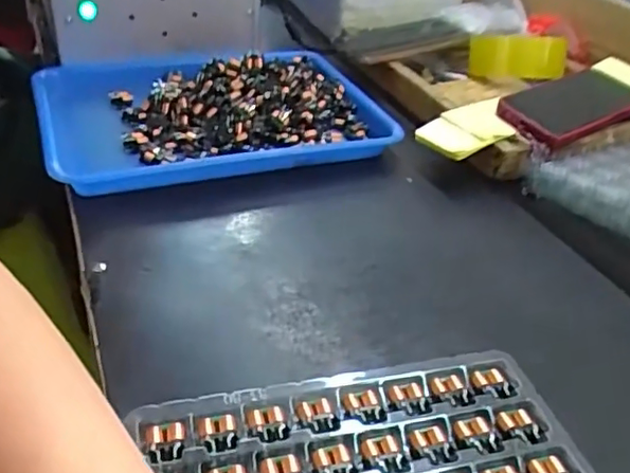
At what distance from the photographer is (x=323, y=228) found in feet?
1.70

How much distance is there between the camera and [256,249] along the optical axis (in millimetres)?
492

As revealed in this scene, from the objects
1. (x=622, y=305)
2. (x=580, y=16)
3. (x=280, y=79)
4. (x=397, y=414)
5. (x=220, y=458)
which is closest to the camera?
(x=220, y=458)

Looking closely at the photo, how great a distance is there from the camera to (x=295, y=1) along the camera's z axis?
0.82 metres

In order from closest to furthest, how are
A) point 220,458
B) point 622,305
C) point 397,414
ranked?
point 220,458, point 397,414, point 622,305

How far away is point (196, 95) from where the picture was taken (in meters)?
0.64

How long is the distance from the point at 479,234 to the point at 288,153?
189 mm

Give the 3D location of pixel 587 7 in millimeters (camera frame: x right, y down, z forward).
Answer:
(332, -279, 754)

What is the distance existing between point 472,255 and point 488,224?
5.0cm

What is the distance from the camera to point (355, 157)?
0.61 metres

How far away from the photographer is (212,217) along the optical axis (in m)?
0.53

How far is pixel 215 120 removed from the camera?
0.61 metres

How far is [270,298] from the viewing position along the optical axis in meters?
0.44

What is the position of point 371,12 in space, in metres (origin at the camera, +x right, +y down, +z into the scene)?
(0.076, -0.304, 0.837)

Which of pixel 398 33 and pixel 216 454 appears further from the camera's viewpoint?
pixel 398 33

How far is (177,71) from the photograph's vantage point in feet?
2.28

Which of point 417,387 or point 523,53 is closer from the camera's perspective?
point 417,387

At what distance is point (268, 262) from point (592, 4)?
0.55 meters

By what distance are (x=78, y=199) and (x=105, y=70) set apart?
23.4 cm

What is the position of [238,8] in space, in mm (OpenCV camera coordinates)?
(-90, -269, 730)

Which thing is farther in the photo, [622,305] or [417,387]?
[622,305]

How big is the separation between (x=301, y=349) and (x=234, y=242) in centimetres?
12.7

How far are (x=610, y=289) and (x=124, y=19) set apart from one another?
568 mm
